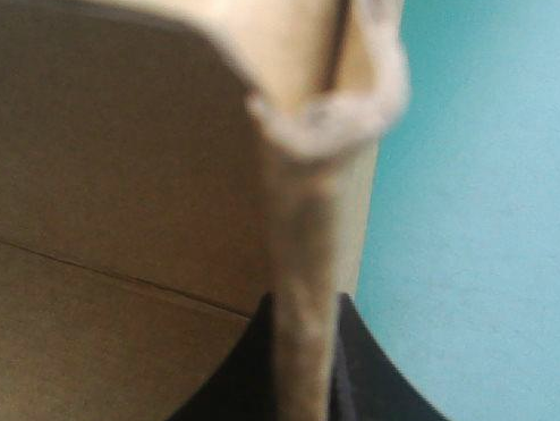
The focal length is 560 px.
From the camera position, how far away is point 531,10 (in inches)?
11.29

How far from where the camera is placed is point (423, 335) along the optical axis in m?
0.22

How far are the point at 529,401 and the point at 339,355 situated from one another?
146mm

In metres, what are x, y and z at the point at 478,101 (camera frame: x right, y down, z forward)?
(0.096, -0.052, 0.266)

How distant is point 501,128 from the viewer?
25.8 centimetres

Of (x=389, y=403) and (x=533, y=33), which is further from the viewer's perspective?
(x=533, y=33)

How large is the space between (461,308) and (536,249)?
0.04m

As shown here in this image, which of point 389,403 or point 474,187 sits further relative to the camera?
point 474,187

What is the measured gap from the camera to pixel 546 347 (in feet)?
0.70

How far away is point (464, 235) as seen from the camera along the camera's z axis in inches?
9.31

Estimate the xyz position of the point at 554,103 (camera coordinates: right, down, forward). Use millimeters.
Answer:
(130, -50, 260)

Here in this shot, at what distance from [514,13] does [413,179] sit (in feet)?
0.38

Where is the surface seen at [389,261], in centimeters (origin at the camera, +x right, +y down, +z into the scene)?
(4.6, 2.1, 23.5)

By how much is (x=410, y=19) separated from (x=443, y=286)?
14.8cm

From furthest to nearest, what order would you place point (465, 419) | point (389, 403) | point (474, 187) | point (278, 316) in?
point (474, 187) → point (465, 419) → point (278, 316) → point (389, 403)

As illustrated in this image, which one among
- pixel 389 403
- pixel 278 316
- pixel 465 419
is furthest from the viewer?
pixel 465 419

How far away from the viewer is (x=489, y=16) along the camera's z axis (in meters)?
0.29

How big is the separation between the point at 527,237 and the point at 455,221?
3.0cm

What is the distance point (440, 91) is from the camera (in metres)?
0.27

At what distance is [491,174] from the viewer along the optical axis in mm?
248

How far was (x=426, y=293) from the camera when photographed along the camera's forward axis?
0.23 m

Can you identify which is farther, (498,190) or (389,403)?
(498,190)

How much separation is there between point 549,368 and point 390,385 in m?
0.15
